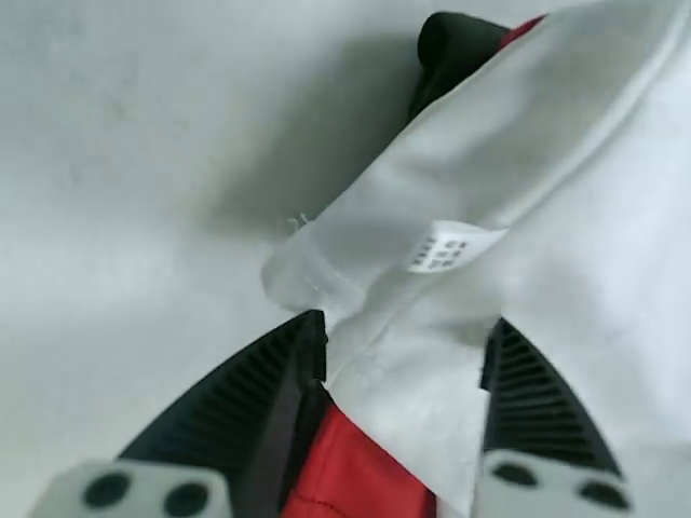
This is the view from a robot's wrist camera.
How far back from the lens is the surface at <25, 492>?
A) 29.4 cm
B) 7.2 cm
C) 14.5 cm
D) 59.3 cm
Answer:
C) 14.5 cm
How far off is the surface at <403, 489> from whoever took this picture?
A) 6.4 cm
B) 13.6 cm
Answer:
B) 13.6 cm
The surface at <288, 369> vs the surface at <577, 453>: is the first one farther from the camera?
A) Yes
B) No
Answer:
A) Yes
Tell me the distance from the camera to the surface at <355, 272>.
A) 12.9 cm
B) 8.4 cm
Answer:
A) 12.9 cm
